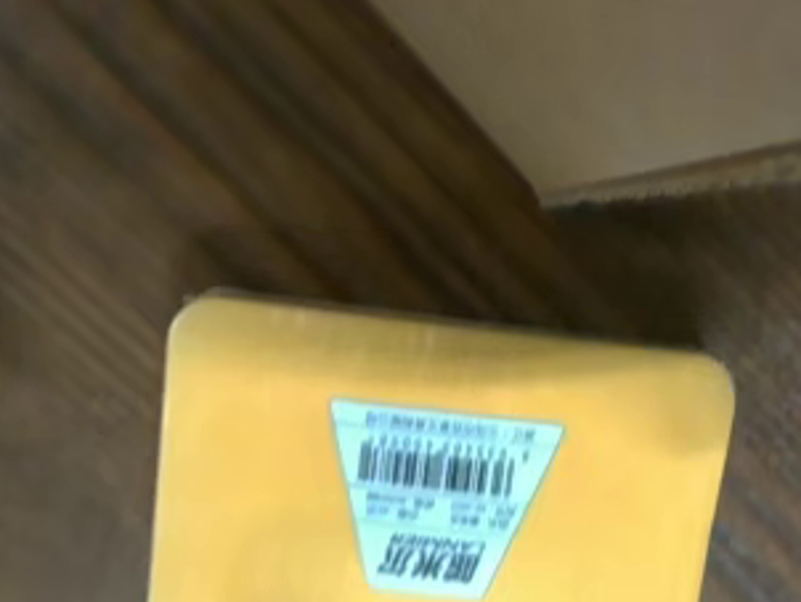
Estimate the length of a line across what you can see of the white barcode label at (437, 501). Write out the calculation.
Real span: about 2.6 cm
Opposite edges: (427, 592), (447, 413)
Apparent span = sqrt((447 - 427)^2 + (592 - 413)^2) = 180 px
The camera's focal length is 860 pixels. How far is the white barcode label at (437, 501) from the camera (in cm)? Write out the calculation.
Distance = focal length * real span / apparent span = 860 * 2.6 / 180 = 12.4 cm
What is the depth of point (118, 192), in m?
0.126
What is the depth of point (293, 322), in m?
0.117
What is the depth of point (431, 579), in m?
0.120
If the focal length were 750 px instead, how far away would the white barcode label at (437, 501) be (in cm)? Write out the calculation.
Distance = focal length * real span / apparent span = 750 * 2.6 / 180 = 10.8 cm
